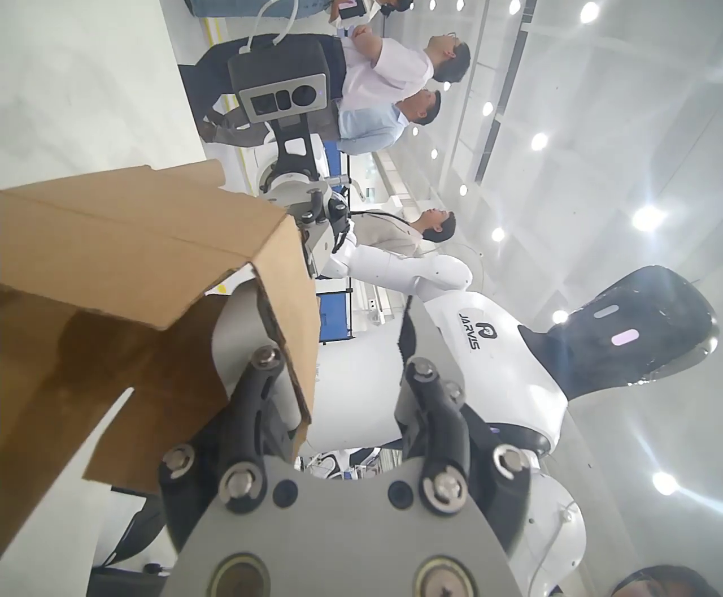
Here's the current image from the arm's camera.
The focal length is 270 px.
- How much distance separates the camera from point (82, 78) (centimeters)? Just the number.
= 27.3
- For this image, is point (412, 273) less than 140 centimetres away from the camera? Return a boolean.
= True
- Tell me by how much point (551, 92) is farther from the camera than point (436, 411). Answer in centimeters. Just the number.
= 309.5
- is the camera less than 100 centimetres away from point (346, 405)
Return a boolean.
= True
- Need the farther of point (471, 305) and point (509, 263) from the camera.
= point (509, 263)
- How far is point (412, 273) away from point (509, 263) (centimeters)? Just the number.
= 437.0
